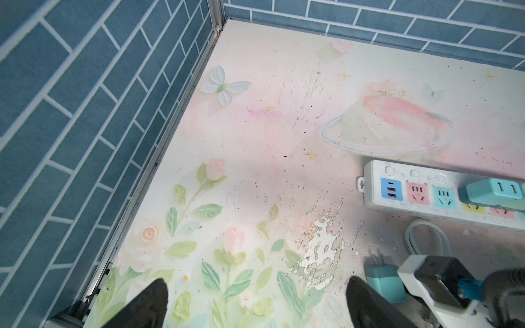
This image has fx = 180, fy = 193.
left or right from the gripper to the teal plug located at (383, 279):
right
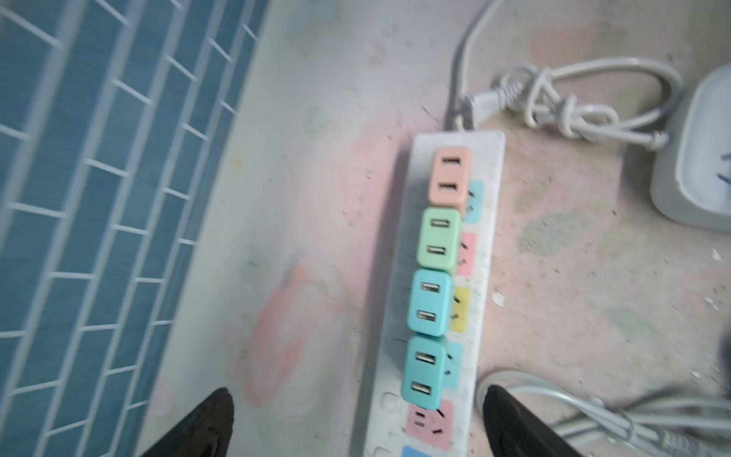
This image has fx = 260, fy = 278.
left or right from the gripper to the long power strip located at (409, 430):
right
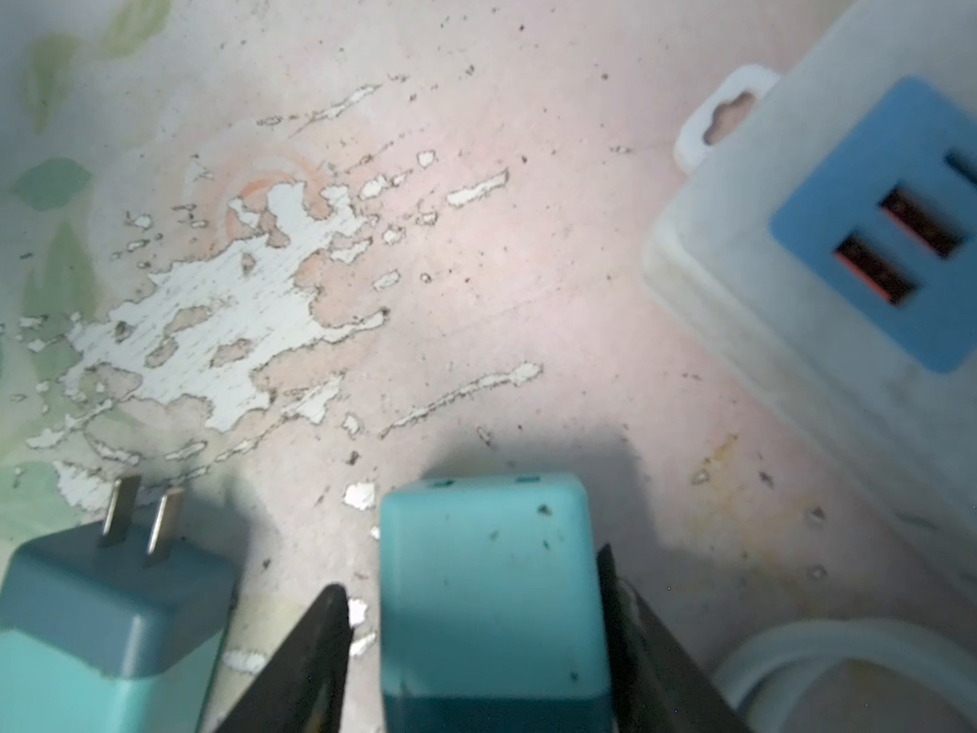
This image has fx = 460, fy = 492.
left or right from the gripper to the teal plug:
left
